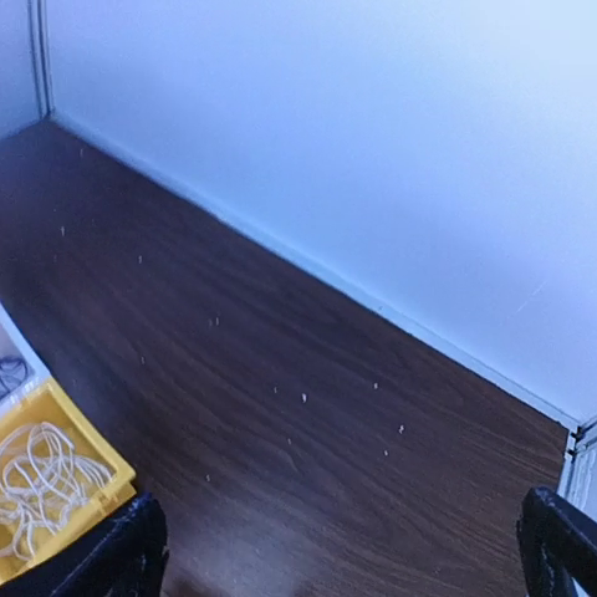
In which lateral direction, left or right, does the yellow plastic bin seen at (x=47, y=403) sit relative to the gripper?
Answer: Left.
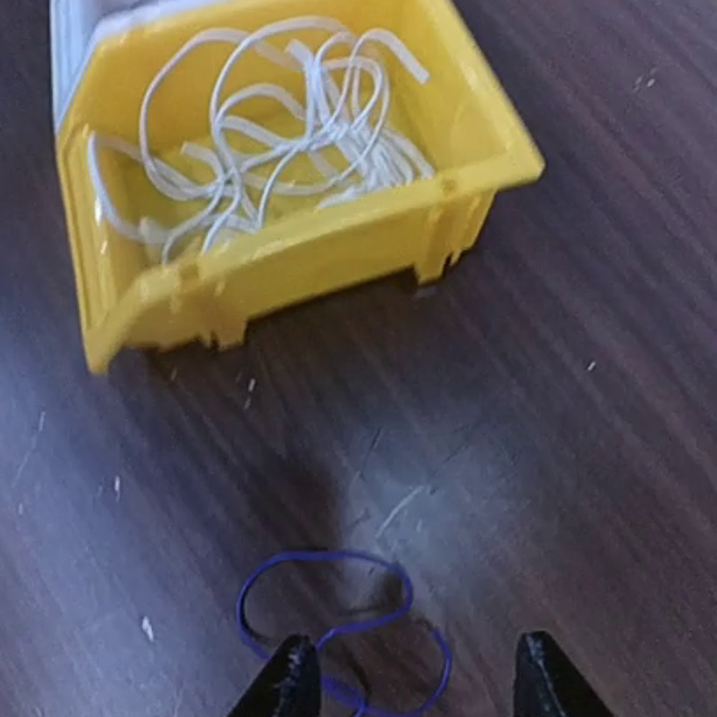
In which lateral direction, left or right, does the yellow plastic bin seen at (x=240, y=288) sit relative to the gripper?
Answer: Left.
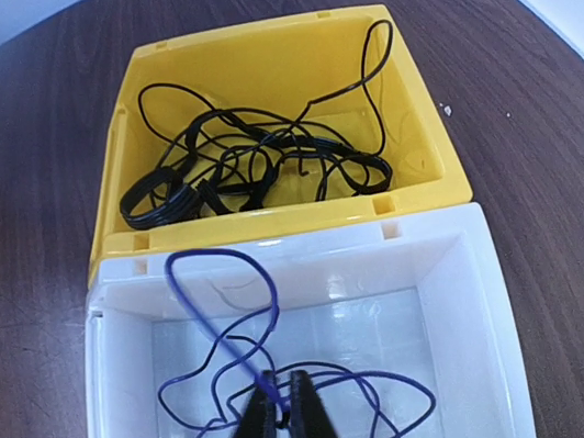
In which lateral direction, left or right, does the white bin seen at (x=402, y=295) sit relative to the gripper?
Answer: Right.
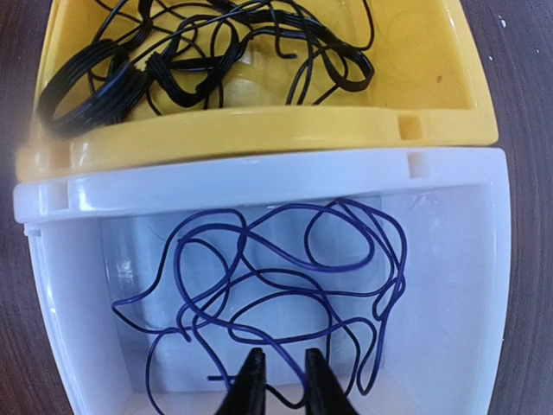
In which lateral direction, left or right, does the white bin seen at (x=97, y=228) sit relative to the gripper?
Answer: Left.
